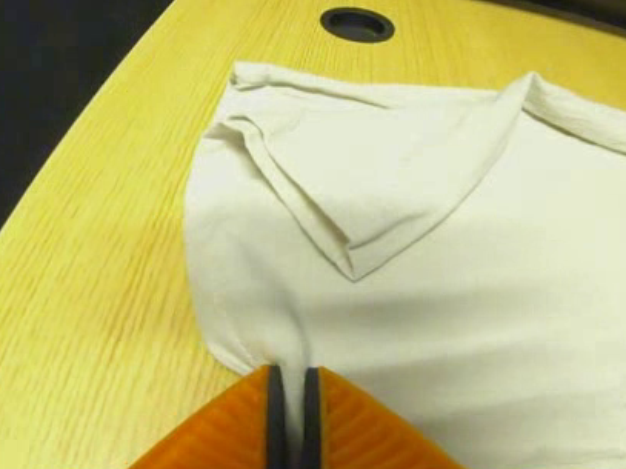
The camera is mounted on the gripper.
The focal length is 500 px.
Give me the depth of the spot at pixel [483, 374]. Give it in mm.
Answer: 162 millimetres.
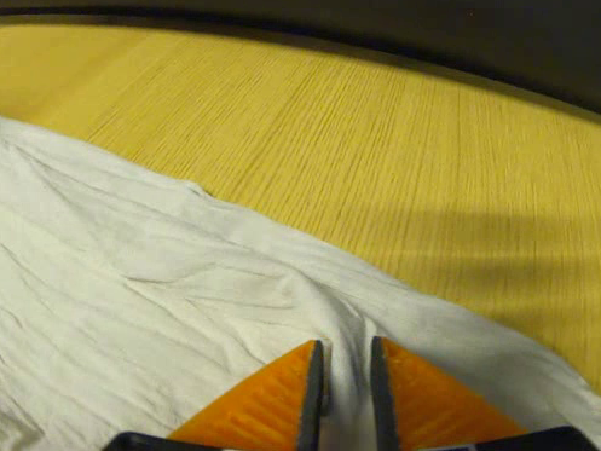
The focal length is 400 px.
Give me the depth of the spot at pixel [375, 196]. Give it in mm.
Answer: 216 millimetres.
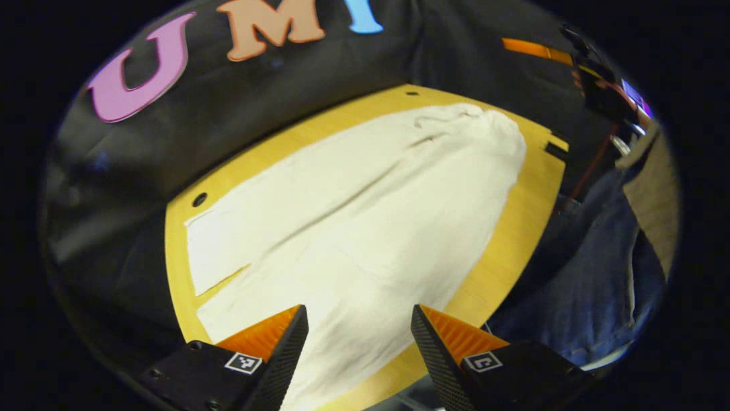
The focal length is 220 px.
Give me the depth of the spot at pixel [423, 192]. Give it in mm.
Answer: 337 millimetres.
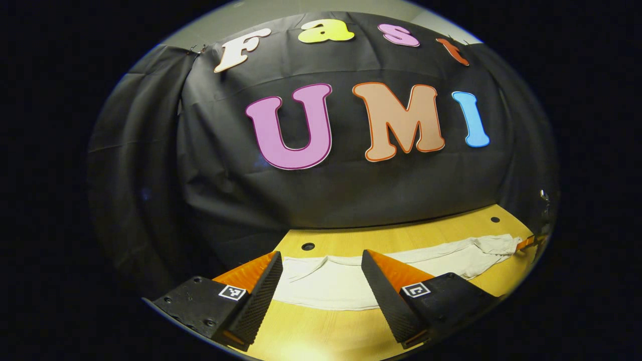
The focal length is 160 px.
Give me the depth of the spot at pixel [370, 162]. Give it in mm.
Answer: 520 millimetres.
